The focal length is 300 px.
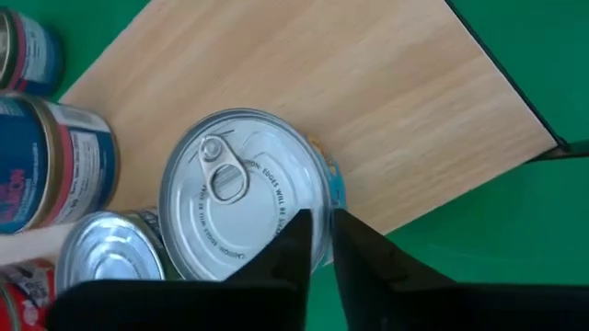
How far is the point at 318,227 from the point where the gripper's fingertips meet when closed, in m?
0.006

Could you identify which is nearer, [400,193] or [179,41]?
[400,193]

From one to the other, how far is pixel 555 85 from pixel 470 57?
0.064 m

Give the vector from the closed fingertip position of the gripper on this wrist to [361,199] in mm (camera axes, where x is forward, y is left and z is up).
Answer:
(31, -20, 4)

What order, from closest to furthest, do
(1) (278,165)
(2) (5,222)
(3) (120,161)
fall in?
(1) (278,165)
(2) (5,222)
(3) (120,161)

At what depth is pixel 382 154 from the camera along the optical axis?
0.452 ft

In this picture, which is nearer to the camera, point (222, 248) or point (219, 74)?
point (222, 248)

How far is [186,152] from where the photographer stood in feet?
0.458

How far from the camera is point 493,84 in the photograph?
0.401 ft

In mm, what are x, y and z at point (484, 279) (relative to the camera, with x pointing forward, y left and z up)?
(162, -103, -61)

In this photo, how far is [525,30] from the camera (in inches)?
6.14

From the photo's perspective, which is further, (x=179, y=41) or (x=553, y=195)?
(x=179, y=41)

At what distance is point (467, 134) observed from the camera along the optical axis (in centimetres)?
12.6

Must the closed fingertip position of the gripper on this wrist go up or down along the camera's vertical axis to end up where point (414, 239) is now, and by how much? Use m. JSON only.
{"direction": "down", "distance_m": 0.023}

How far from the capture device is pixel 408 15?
13.5 centimetres

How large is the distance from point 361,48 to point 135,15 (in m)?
0.222

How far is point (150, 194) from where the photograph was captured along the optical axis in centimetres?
18.8

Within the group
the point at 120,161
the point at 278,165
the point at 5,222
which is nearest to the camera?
the point at 278,165

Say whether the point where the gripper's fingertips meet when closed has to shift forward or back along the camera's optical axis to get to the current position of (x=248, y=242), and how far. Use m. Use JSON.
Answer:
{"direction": "forward", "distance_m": 0.020}

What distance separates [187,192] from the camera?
14.1 centimetres

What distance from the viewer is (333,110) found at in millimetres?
146

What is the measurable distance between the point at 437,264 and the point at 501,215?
4.3cm

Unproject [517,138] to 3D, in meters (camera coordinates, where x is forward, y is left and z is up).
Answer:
(0.119, -0.089, 0.012)

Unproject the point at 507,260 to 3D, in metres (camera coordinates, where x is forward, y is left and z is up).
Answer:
(0.158, -0.113, -0.049)

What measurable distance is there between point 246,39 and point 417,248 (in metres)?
0.155

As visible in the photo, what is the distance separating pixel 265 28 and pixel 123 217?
0.126 metres

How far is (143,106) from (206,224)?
10.5 centimetres
